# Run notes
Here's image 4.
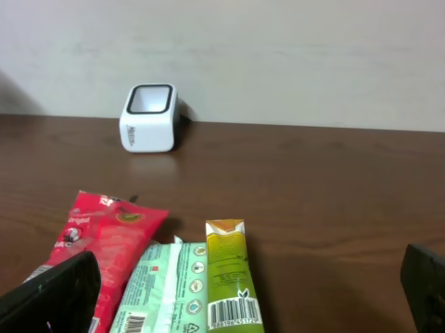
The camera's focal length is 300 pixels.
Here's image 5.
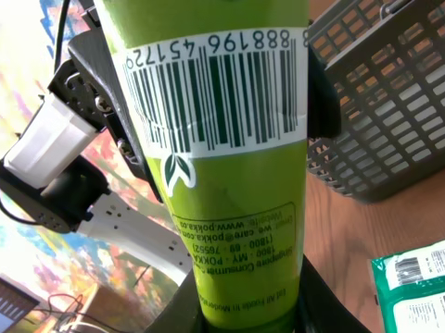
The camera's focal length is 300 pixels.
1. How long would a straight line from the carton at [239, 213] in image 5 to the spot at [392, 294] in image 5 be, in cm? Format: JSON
{"value_cm": 42.6}
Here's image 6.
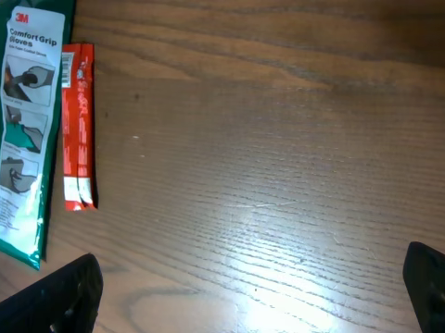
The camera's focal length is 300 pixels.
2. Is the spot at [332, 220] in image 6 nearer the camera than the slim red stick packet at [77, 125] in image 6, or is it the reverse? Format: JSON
{"value": "spot at [332, 220] in image 6"}
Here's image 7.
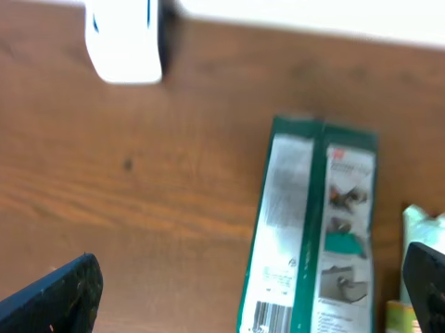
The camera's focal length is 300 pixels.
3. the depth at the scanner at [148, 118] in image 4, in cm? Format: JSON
{"value_cm": 49.8}
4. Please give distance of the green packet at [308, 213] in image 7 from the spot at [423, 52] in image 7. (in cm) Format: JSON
{"value_cm": 34.9}
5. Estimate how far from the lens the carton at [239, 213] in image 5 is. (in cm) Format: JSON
{"value_cm": 5.6}
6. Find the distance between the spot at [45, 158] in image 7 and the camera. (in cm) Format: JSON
{"value_cm": 38.8}
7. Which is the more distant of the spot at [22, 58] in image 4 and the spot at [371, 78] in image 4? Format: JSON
{"value": "spot at [22, 58] in image 4"}
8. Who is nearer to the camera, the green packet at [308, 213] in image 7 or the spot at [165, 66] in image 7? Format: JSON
{"value": "green packet at [308, 213] in image 7"}
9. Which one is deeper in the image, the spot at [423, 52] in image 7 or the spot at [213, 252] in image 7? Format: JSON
{"value": "spot at [423, 52] in image 7"}
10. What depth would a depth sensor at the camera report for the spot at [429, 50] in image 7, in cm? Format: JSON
{"value_cm": 45.6}
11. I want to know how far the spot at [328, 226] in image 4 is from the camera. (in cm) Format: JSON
{"value_cm": 34.6}
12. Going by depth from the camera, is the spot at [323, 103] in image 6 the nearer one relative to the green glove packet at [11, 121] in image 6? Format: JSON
{"value": true}
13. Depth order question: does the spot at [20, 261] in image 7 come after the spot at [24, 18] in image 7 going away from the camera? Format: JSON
{"value": false}
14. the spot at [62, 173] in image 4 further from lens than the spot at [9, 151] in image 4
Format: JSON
{"value": false}
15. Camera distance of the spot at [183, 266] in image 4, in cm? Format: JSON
{"value_cm": 27.8}
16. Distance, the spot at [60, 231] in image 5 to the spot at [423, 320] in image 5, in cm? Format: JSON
{"value_cm": 47.8}
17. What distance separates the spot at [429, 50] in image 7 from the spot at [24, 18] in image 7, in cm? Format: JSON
{"value_cm": 64.4}
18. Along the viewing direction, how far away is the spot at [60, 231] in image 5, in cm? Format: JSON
{"value_cm": 43.3}
